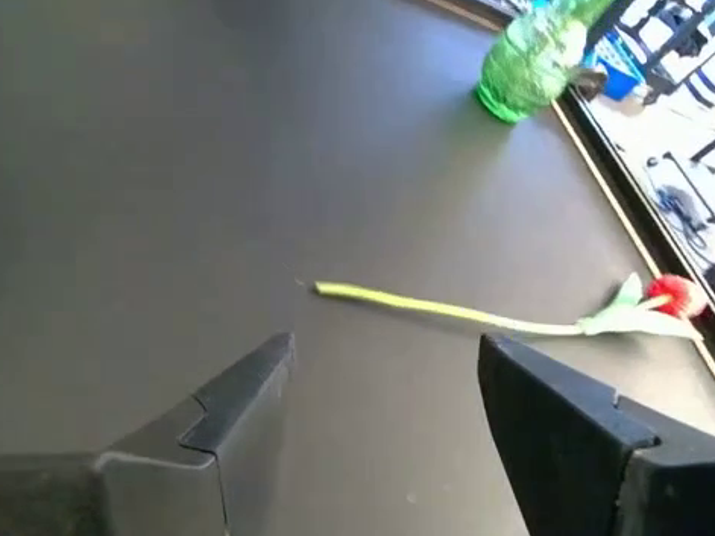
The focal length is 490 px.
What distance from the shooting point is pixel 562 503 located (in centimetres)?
7.5

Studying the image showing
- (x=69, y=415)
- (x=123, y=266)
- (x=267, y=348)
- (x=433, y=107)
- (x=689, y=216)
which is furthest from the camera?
(x=689, y=216)

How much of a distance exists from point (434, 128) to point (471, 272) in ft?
0.447

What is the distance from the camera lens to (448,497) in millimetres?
211

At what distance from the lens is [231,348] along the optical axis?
0.201 metres

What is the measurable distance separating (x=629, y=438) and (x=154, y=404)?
0.157m

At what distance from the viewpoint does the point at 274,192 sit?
0.856 feet

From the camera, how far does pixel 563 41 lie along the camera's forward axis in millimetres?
399

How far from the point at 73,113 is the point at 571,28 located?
36.8 centimetres

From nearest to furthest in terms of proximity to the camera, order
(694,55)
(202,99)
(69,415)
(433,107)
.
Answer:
(69,415) → (202,99) → (433,107) → (694,55)

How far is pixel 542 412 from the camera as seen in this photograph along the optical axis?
0.079 meters

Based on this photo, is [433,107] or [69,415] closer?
[69,415]

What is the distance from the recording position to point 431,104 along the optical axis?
402 mm

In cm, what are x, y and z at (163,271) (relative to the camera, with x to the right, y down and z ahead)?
(-8.1, 0.1, 20.5)

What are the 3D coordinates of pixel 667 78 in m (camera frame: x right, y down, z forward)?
(2.210, -1.354, 3.511)

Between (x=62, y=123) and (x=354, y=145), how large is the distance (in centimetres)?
16.5

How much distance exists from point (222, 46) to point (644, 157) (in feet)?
11.536

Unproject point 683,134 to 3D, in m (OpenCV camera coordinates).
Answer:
(2.404, -0.984, 3.626)

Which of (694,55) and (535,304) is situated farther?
(694,55)

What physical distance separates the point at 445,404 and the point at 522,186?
0.228 metres

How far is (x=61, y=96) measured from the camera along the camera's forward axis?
0.754 ft

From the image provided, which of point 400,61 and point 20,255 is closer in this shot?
point 20,255

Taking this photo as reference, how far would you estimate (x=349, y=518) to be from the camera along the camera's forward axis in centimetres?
18.6
